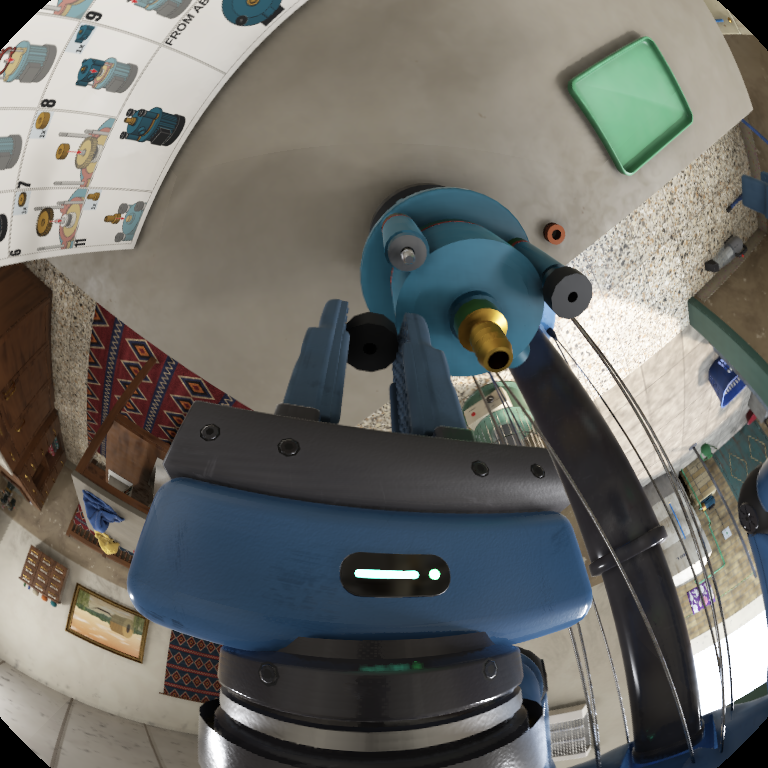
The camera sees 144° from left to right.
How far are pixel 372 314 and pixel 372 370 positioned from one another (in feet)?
0.092

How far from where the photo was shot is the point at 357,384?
17.96 inches

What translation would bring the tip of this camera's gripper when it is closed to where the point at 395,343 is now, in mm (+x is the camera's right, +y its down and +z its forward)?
(12, 8, -9)

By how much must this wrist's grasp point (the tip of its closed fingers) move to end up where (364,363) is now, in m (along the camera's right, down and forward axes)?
(-0.003, 0.017, -0.002)

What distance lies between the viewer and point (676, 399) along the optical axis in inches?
66.95

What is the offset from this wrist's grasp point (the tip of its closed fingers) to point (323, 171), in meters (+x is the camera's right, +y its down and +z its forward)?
(-0.057, -0.197, 0.113)

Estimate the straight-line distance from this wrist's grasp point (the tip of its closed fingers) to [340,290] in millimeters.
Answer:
229

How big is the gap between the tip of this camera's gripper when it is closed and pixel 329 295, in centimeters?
23.4

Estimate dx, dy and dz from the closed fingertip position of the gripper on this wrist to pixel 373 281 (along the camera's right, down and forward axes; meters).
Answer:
(-0.001, -0.048, 0.064)

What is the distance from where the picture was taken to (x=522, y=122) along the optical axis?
0.221m

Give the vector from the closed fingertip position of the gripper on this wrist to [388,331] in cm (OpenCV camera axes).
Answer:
(0.8, 0.3, -1.3)

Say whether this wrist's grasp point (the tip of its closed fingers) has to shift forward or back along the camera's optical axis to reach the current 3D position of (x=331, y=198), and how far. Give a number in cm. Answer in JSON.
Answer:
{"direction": "forward", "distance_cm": 13.4}

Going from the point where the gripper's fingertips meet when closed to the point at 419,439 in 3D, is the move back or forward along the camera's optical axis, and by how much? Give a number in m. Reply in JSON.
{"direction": "back", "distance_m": 0.081}

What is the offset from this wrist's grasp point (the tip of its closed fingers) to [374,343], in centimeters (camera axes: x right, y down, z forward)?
(0.2, 0.8, -0.9)

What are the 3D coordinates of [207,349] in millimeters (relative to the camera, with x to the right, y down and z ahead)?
(-264, -52, 404)

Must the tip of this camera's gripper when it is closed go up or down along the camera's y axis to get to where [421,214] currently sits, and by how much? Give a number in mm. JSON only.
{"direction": "up", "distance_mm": 87}

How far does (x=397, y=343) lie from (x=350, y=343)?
0.86 inches

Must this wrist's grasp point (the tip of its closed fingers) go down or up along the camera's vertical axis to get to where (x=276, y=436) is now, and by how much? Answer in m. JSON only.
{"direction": "down", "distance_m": 0.038}

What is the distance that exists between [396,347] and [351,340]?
0.021 m

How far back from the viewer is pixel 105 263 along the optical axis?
0.292 m
